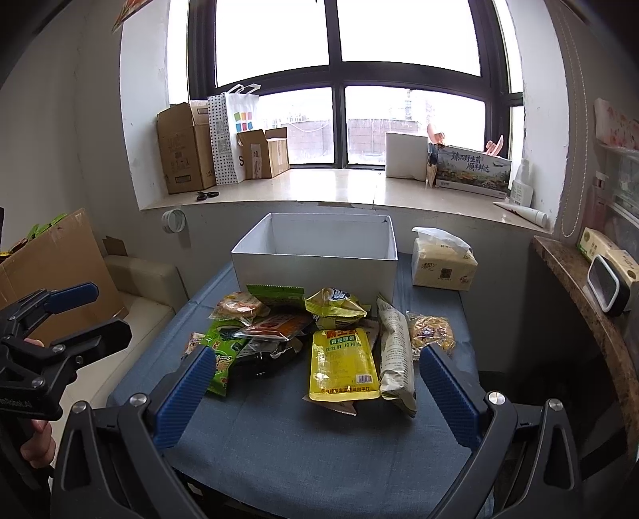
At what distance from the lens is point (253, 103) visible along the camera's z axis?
921 mm

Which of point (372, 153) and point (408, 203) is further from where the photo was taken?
point (372, 153)

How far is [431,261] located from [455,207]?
0.784 ft

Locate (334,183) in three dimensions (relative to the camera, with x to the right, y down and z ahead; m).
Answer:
(0.065, -0.316, 0.796)

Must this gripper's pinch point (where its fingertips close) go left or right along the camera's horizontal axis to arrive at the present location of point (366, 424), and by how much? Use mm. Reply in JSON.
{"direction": "right", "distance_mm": 66}

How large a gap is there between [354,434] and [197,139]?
104.3cm

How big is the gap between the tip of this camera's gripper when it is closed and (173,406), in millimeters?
81

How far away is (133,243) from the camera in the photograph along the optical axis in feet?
3.09

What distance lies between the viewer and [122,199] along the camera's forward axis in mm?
813

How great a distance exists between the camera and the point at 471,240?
0.55 m

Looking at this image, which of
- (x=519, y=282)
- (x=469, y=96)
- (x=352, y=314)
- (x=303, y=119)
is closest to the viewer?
(x=352, y=314)

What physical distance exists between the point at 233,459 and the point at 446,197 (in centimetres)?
81.3

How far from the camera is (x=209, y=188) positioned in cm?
91.6

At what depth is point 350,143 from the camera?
102.5 cm

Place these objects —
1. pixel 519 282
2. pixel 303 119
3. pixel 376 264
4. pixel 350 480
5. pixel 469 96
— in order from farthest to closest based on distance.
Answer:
1. pixel 303 119
2. pixel 469 96
3. pixel 519 282
4. pixel 376 264
5. pixel 350 480

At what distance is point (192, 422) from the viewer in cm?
27.1

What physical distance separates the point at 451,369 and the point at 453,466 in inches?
9.97

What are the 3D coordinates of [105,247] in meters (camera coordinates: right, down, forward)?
(-1.245, -0.170, 1.056)

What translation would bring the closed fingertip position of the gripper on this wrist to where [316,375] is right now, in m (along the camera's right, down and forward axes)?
(0.001, 0.094, 0.176)

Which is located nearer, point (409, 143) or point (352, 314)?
point (352, 314)

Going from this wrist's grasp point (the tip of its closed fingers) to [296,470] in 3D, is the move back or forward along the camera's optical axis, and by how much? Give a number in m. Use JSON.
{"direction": "forward", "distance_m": 0.093}

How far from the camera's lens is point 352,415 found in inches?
11.15

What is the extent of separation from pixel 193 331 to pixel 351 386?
0.31m

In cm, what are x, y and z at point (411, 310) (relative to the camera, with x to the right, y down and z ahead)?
(18.6, 6.6, 44.5)

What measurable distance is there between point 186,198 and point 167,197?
0.606ft

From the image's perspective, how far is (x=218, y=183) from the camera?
0.94m
